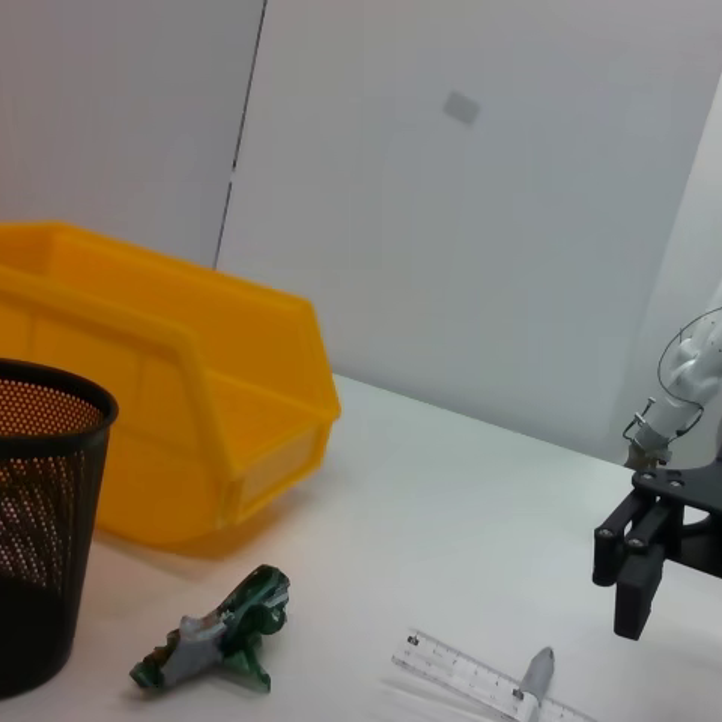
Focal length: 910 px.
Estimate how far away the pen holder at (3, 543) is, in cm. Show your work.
Real size ≈ 12.7 cm
Opposite edges: (27, 363), (27, 691)
Size in the image = 691 − 363 = 328 px
Distance from the camera = focal length × real size / size in the image = 910 × 12.7 / 328 = 35.2 cm
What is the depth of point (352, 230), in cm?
87.3
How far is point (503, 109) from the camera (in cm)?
81.9
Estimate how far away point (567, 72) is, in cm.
80.2
